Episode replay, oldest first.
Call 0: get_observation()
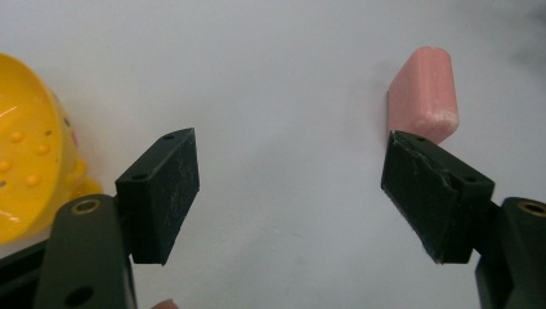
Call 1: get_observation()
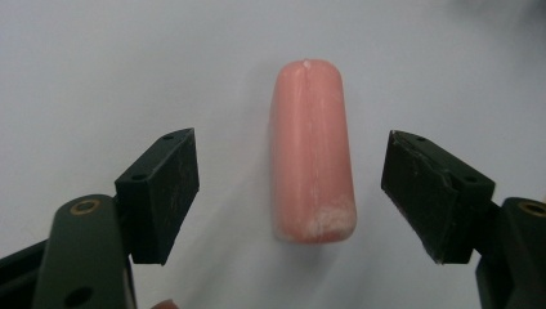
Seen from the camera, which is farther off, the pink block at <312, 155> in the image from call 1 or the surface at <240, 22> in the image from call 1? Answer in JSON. {"value": "surface at <240, 22> in the image from call 1"}
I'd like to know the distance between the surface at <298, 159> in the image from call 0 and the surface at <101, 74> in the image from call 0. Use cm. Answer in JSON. {"value_cm": 18.3}
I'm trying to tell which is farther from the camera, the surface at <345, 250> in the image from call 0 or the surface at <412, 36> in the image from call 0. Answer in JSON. {"value": "surface at <412, 36> in the image from call 0"}
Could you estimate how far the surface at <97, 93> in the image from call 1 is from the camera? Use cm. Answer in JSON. {"value_cm": 16.7}
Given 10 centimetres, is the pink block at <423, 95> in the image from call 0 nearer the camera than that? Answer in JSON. {"value": false}
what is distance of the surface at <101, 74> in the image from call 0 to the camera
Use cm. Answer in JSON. {"value_cm": 23.8}
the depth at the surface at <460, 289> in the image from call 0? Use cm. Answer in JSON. {"value_cm": 18.6}
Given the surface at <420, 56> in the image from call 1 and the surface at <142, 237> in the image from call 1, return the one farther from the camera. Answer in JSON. {"value": "surface at <420, 56> in the image from call 1"}
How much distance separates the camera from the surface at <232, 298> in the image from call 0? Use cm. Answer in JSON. {"value_cm": 17.0}
